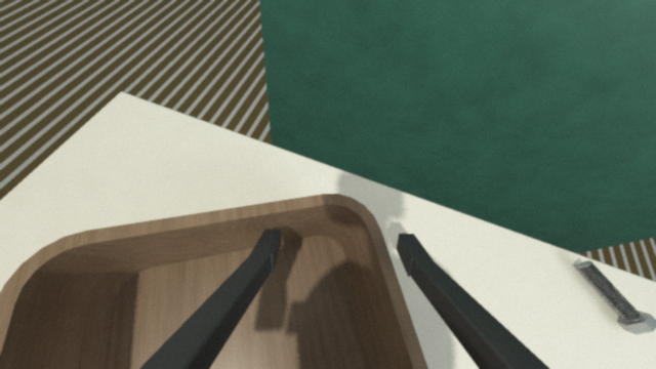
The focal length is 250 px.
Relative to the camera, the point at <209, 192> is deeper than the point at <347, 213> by 0.06 m.
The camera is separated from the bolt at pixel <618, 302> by 0.20 m.
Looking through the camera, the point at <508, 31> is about 0.37 m away.
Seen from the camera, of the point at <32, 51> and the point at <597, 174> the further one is the point at <32, 51>.
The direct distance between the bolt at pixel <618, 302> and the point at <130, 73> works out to 1.52 m.
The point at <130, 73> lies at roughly 1.08 m from the camera.
